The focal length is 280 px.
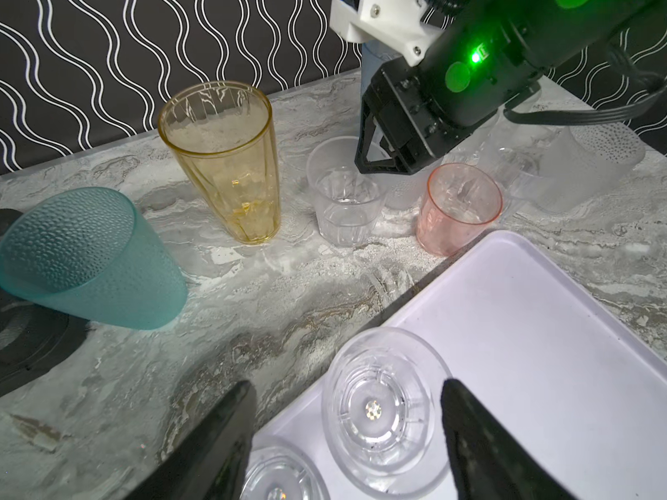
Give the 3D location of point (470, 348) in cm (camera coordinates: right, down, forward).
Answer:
(13.4, 8.9, 26.9)

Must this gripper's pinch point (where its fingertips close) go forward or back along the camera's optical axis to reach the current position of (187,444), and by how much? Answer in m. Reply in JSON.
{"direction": "back", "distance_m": 0.026}

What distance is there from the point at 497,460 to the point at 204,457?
6.7cm

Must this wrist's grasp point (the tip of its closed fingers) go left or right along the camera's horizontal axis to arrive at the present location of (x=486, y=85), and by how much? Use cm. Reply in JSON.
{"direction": "right", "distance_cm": 7.6}

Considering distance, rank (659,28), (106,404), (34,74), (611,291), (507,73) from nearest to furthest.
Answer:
(507,73)
(106,404)
(611,291)
(34,74)
(659,28)

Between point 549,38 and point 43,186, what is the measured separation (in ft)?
1.661

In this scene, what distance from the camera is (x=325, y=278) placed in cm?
30.5

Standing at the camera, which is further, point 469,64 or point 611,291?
point 611,291

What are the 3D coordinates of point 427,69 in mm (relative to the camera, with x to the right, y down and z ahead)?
(58, -104, 164)

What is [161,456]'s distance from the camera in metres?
0.235

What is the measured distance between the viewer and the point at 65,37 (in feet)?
1.079

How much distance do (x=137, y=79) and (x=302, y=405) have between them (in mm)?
440

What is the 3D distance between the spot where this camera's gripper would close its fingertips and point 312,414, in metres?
0.170

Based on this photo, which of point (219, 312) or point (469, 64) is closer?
point (469, 64)

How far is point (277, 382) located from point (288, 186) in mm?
214

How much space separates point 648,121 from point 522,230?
1.235 feet

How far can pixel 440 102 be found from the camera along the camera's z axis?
0.535ft

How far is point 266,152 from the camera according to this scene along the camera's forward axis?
0.738 feet

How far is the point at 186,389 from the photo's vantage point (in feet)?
0.842

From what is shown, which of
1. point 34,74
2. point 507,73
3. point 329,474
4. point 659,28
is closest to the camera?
point 507,73

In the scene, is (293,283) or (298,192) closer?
(293,283)

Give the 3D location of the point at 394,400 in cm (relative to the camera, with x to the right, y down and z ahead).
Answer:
(5.3, 12.2, 24.7)

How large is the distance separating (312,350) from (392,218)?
0.170 metres

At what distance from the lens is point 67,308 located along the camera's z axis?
7.62 inches

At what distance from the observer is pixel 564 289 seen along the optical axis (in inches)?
11.65

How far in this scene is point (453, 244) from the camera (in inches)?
11.41

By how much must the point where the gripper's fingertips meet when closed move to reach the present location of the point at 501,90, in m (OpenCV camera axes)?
(0.085, -0.127, 0.045)
